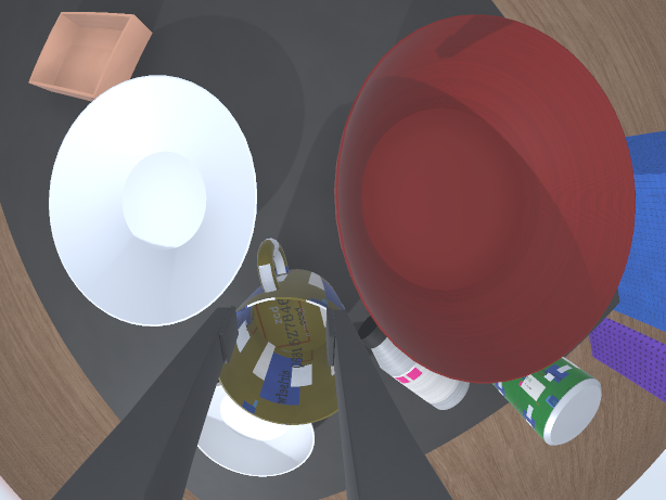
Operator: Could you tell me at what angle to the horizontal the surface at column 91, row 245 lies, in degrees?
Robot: 43 degrees
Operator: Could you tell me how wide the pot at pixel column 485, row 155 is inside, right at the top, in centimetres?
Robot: 22.1 centimetres
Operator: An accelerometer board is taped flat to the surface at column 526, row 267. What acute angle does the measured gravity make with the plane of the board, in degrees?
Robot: 21 degrees
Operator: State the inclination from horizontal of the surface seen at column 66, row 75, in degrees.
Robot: 0 degrees
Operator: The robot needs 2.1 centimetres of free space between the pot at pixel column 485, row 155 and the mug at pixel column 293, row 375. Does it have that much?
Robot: no
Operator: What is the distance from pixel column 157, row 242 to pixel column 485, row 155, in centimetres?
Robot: 31.3 centimetres
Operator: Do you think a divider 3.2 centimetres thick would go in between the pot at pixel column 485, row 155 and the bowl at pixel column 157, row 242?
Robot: yes
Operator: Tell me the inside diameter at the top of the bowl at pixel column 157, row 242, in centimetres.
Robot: 19.7 centimetres
